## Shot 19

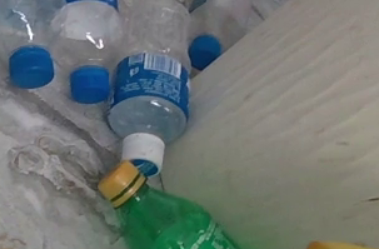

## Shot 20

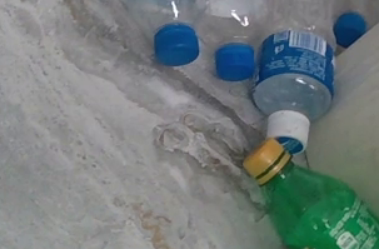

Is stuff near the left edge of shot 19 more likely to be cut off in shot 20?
no
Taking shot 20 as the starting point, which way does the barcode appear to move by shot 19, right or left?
left
